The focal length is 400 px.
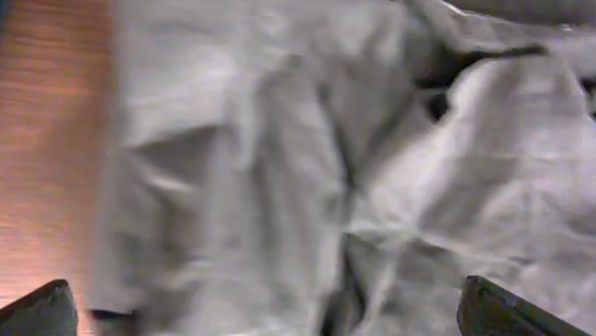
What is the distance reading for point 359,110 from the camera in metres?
0.204

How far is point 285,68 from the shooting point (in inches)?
7.48

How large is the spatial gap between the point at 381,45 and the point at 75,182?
17.4 centimetres

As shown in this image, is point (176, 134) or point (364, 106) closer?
point (176, 134)

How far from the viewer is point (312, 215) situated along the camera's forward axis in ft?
0.625

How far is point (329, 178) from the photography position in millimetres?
194

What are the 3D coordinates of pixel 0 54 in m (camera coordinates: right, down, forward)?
(-0.150, -0.057, 0.188)

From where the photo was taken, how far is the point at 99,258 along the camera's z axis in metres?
0.211

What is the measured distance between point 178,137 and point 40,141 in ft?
0.269

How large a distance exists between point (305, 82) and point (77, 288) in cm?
16.6

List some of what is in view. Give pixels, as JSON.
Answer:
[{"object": "grey garment", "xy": [343, 171]}]

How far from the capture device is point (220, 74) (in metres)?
0.176

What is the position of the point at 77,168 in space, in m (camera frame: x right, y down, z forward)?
(-0.117, 0.000, 0.203)

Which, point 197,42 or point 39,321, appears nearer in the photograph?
point 39,321

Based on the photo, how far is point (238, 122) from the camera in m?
0.181

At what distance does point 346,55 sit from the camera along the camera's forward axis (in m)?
0.198

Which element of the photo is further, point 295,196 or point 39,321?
point 295,196

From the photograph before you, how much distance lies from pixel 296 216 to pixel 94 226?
0.112 metres
